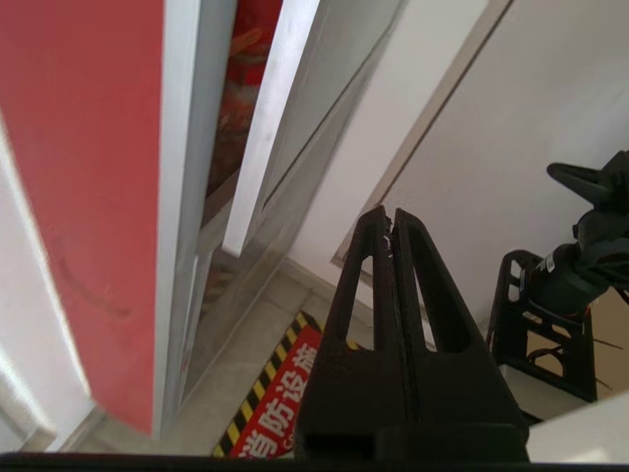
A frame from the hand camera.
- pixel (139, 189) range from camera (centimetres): 36.5
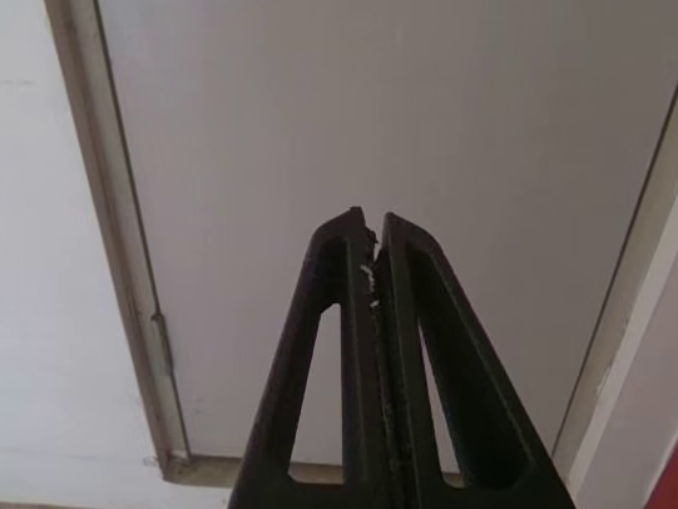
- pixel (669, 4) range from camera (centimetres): 67.8
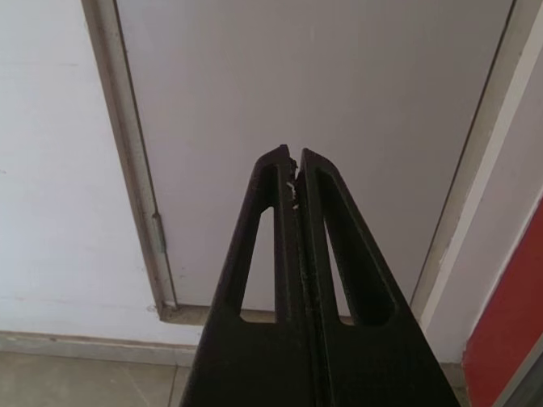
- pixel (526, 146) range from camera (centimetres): 76.1
